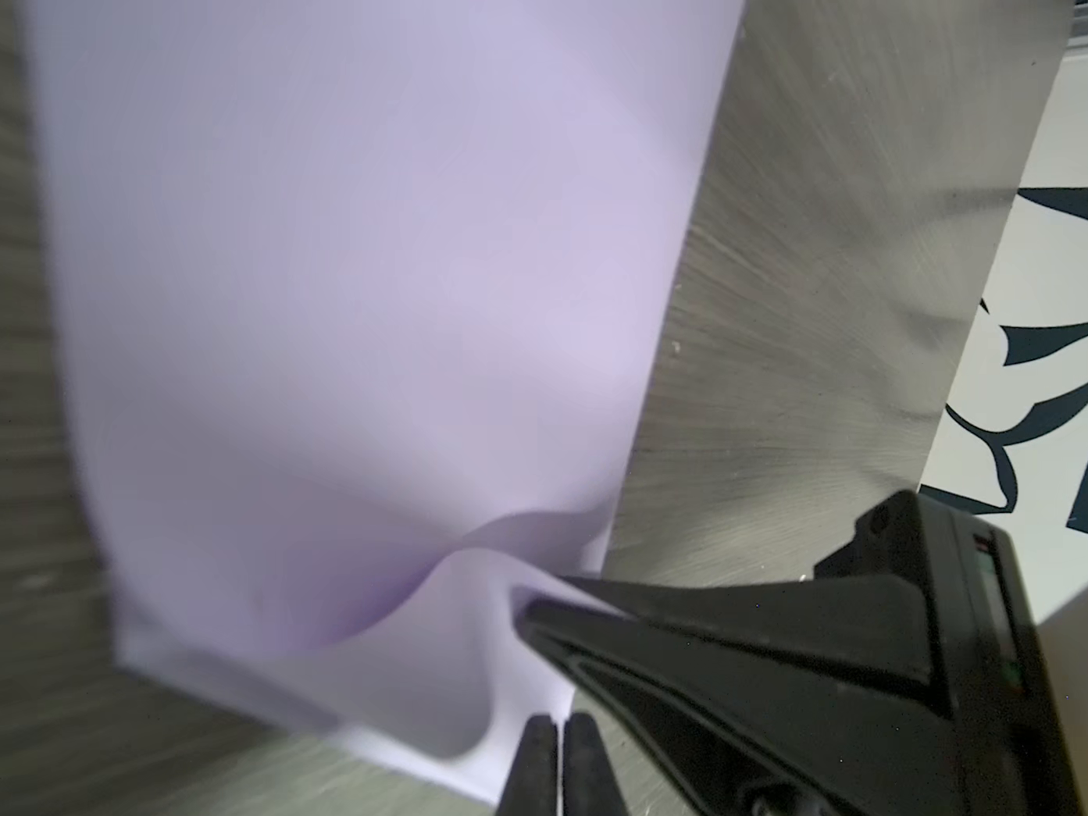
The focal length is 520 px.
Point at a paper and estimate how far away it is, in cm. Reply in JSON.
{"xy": [368, 203], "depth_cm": 6.8}
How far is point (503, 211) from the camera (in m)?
0.082
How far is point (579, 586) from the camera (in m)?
0.111
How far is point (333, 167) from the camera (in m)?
0.065
